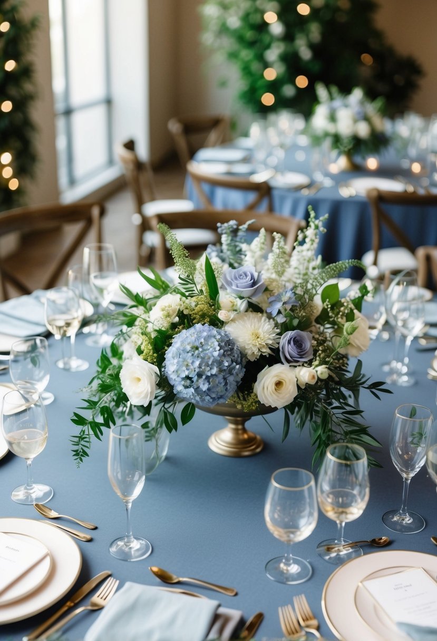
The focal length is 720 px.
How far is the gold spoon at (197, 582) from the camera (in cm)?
110.7
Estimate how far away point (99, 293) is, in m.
2.027
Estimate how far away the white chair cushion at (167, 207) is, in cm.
459.4
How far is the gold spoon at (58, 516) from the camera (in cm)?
126.2
